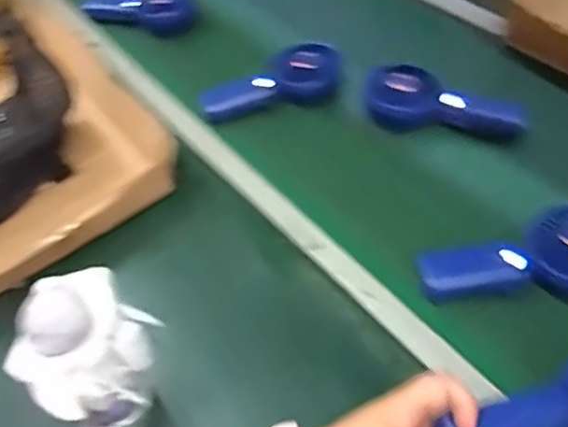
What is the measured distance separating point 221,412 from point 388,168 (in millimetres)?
356

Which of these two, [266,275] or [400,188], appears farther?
[400,188]

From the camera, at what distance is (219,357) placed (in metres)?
0.550

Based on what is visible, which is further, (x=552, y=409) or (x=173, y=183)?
(x=173, y=183)

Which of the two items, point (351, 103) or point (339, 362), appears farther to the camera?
point (351, 103)

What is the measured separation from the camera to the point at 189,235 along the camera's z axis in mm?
620

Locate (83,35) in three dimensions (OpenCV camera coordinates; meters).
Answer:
(-0.292, -0.259, 0.883)

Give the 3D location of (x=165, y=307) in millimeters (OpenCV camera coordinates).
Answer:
(-111, 88, 578)

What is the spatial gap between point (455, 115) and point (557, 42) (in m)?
0.163

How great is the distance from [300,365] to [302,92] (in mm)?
349

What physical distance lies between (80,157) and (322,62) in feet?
1.015

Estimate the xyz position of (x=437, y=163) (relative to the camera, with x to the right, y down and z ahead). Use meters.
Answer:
(0.180, -0.058, 0.724)

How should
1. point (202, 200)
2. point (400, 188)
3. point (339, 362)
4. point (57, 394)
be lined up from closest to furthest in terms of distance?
point (57, 394) → point (339, 362) → point (202, 200) → point (400, 188)

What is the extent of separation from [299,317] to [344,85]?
1.031ft

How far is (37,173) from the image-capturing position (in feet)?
2.169

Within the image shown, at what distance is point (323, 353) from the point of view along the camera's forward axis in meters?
0.536

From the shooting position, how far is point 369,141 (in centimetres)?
74.2

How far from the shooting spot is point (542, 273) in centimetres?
54.0

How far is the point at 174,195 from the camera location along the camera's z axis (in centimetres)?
65.8

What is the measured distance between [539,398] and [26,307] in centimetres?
34.0

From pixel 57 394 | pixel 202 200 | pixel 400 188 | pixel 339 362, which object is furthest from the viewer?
pixel 400 188

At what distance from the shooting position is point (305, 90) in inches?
29.34

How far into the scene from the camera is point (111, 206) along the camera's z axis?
0.603 m
